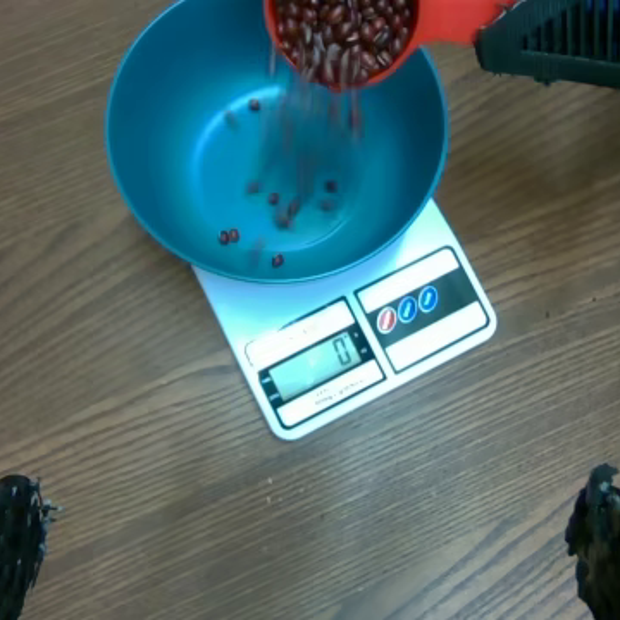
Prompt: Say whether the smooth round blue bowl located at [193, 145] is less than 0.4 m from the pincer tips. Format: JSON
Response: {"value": true}

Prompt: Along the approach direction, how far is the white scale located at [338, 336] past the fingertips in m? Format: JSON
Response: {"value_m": 0.222}

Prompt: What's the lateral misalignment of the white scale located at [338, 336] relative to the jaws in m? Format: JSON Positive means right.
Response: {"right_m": 0.014}

